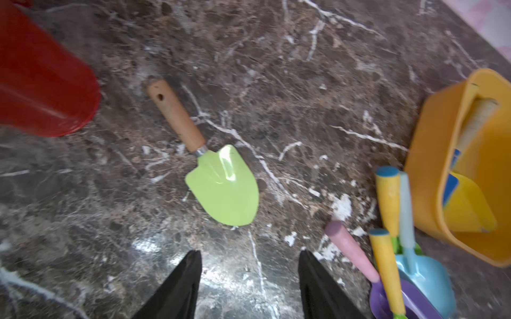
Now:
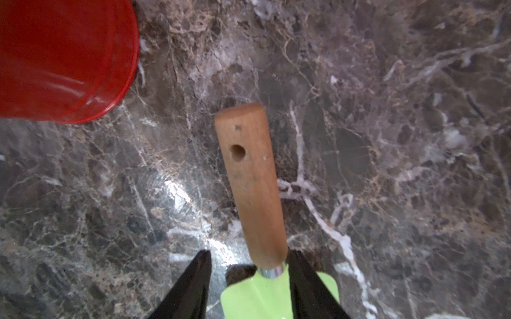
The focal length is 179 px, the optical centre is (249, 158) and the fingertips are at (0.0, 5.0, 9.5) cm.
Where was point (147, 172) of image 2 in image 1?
[123, 141]
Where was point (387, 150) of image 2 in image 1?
[230, 86]
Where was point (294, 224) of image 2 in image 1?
[207, 134]
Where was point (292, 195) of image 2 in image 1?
[200, 121]
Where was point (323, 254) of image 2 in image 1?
[227, 142]
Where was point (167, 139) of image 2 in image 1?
[128, 120]
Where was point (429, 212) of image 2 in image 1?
[259, 104]
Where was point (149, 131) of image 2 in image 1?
[117, 120]
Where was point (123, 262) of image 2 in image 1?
[126, 198]
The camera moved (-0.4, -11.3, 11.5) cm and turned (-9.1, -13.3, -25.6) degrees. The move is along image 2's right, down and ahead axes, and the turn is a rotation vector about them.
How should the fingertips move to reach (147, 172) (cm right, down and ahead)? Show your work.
Same point in image 1: (123, 141)
Lens distortion: small
Without the rotation = (123, 141) rotated by (9.1, 13.3, 25.6) degrees = (195, 75)
Disparity in y = 75 - 172 = -97 px
Pixels from centre = 75 - 158 = -83 px
Depth = (focal length × move down - pixels from centre × move ahead) / disparity = (179 × (-11.3) - (-83) × 11.5) / (-97) = (-2022.7 - (-954.5)) / (-97) = -1068.2 / (-97) = 11.0 cm
Right of the camera = (x - centre x) × depth / focal length = (147 - 249) × 11.0 / 179 = -6.3 cm
Down from the camera = (y - centre y) × depth / focal length = (172 - 158) × 11.0 / 179 = 0.9 cm
From the fingertips = (right, down, depth) - fingertips = (-6.3, 0.9, 11.0) - (0.0, 5.0, 9.5) = (-6.3, -4.1, 1.5) cm
Would closing now pinch that exact spot? no
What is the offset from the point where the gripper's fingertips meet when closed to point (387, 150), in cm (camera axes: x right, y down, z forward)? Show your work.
Same point in image 1: (230, 86)
Lens distortion: small, but non-square pixels can throw off triangulation
Estimated depth ≈ 10.6 cm
Right of the camera = (x - centre x) × depth / focal length = (387 - 249) × 10.6 / 179 = 8.2 cm
Down from the camera = (y - centre y) × depth / focal length = (150 - 158) × 10.6 / 179 = -0.5 cm
From the fingertips = (right, down, depth) - fingertips = (8.2, -0.5, 10.6) - (0.0, 5.0, 9.5) = (8.2, -5.5, 1.1) cm
Would closing now pinch that exact spot? no
